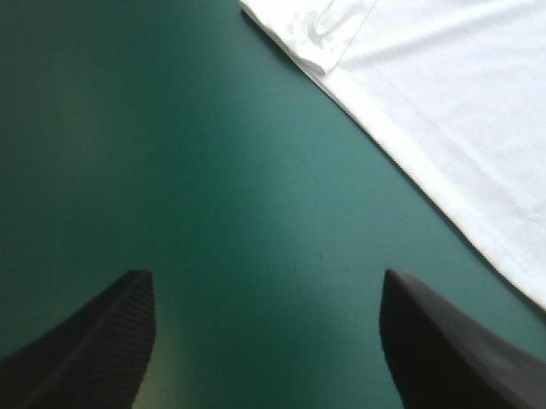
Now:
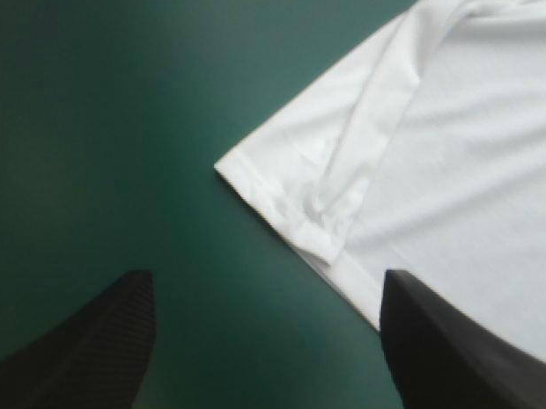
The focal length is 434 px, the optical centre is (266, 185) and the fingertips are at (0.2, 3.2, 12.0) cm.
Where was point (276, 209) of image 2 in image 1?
[286, 29]
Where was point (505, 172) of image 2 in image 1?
[474, 14]
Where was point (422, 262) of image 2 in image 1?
[399, 78]
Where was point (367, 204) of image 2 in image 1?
[360, 35]
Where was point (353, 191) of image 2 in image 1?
[349, 22]
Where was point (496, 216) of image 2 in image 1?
[462, 47]
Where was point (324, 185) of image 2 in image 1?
[326, 15]
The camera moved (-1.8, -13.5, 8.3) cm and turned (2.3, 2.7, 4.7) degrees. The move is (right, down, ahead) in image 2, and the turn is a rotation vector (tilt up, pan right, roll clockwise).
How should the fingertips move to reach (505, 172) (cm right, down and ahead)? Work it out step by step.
Match in image 1: (474, 14)
Lens distortion: small
Without the rotation = (474, 14) rotated by (-2.3, -2.7, -4.7) degrees = (433, 22)
Parallax in y = 22 - 172 = -150 px
Pixels from centre = 22 - 185 = -163 px
Depth = (focal length * move down - pixels from centre * move ahead) / parallax = (434 * (-13.5) - (-163) * 8.3) / (-150) = (-5859 - (-1352.9)) / (-150) = -4506.1 / (-150) = 30.0 cm
Right of the camera ~ 16.3 cm
Down from the camera ~ -0.9 cm
From the fingertips = (right, down, depth) - fingertips = (16.3, -0.9, 30.0) - (0.2, 3.2, 12.0) = (16.1, -4.1, 18.0) cm
Is that point where the fingertips would close? no
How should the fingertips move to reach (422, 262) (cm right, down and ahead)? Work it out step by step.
Match in image 1: (399, 78)
Lens distortion: small
Without the rotation = (399, 78) rotated by (-2.3, -2.7, -4.7) degrees = (368, 88)
Parallax in y = 88 - 262 = -174 px
Pixels from centre = 88 - 185 = -97 px
Depth = (focal length * move down - pixels from centre * move ahead) / parallax = (434 * (-13.5) - (-97) * 8.3) / (-174) = (-5859 - (-805.1)) / (-174) = -5053.9 / (-174) = 29.0 cm
Right of the camera = (x - centre x) * depth / focal length = (422 - 266) * 29.0 / 434 = 10.4 cm
Down from the camera = (y - centre y) * depth / focal length = (262 - 185) * 29.0 / 434 = 5.1 cm
From the fingertips = (right, down, depth) - fingertips = (10.4, 5.1, 29.0) - (0.2, 3.2, 12.0) = (10.2, 1.9, 17.0) cm
Is that point where the fingertips would close? no
